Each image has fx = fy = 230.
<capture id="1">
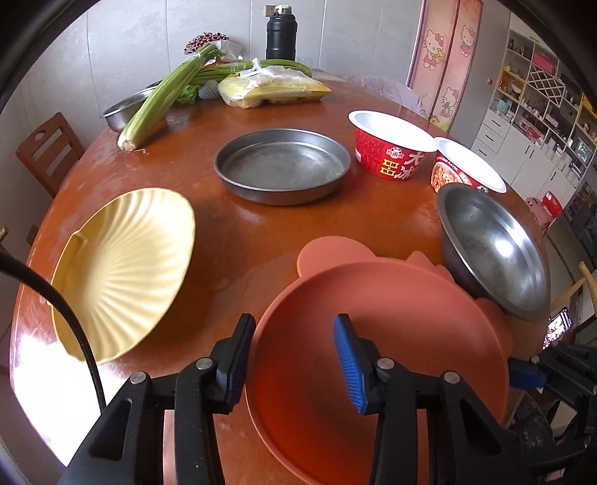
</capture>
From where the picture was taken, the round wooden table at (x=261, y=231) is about 177 mm away.
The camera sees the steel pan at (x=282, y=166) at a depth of 232 mm.
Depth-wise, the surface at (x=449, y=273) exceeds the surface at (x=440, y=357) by 26 mm.
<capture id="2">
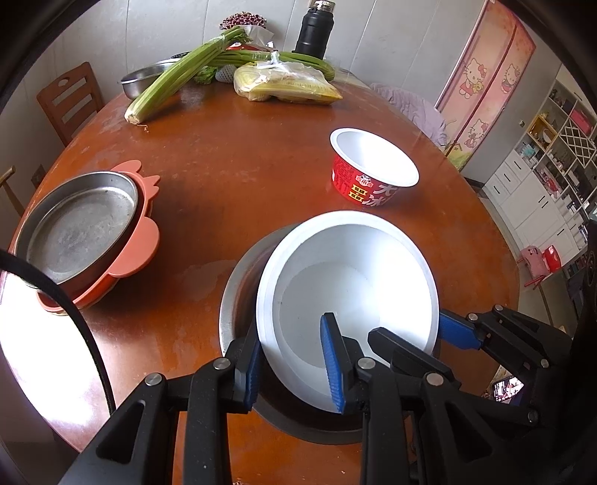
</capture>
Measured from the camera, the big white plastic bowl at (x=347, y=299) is 156 mm away.
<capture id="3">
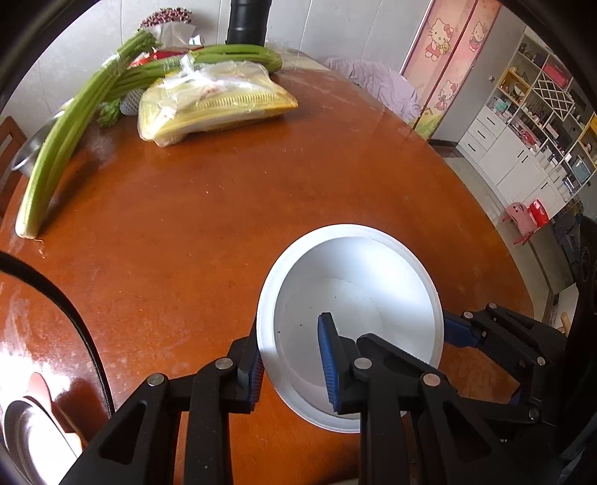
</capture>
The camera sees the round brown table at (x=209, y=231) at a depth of 186 mm.
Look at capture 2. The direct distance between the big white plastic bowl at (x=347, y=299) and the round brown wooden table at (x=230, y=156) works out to 216 mm.
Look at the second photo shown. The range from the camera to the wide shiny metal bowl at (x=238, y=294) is 122 mm.
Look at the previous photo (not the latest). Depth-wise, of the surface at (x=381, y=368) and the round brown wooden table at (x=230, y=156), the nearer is the surface at (x=381, y=368).
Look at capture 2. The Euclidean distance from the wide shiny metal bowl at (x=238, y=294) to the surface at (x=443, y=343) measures 193 mm.
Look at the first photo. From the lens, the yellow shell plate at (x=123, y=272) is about 142 mm away.
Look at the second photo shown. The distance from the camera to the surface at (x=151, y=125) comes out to 273 mm.
